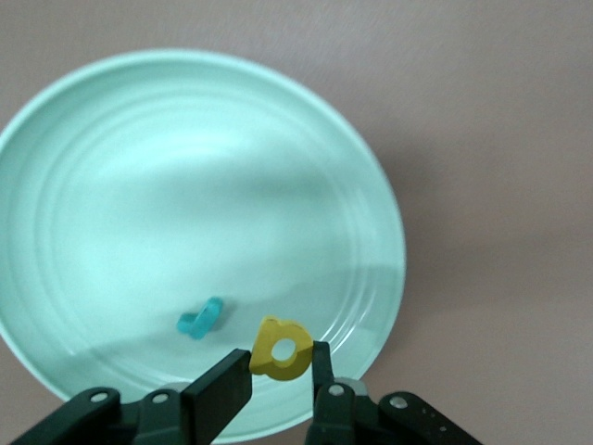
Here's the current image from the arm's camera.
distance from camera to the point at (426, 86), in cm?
17.4
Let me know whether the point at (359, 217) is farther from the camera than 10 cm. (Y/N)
Y.
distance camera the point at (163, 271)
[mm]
188
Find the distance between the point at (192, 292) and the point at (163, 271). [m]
0.019
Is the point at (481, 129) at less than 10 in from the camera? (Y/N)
Y.
